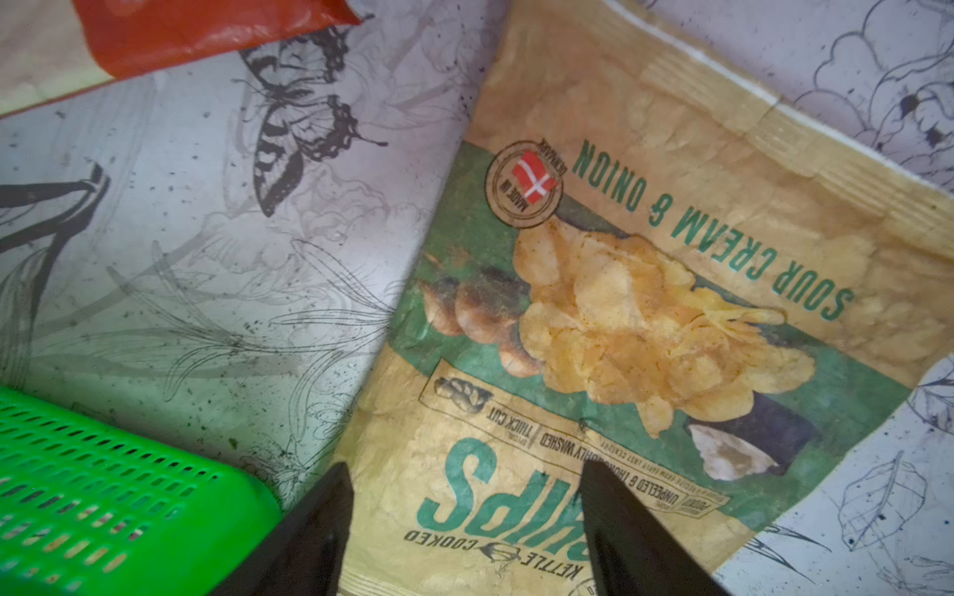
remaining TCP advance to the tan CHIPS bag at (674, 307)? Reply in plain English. The fingertips would come level with the tan CHIPS bag at (674, 307) after a forward move of 5.9 cm.
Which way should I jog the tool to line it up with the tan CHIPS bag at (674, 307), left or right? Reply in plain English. With the gripper as reference, the tan CHIPS bag at (674, 307) sits to the right.
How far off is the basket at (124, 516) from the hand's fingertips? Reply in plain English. The gap from the gripper tips to the basket at (124, 516) is around 16.0 cm.
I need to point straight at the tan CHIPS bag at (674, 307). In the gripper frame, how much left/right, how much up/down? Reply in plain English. Aligning the claw with the tan CHIPS bag at (674, 307) in the gripper's frame takes 8.4 cm to the right and 2.1 cm up.
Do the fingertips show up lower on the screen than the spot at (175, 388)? Yes.
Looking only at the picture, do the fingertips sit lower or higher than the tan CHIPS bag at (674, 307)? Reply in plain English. The fingertips are lower in the picture.
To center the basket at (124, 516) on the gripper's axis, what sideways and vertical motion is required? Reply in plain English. In the end effector's frame, pointing the fingers straight at the basket at (124, 516) calls for a shift of 14.8 cm to the left and 5.6 cm down.
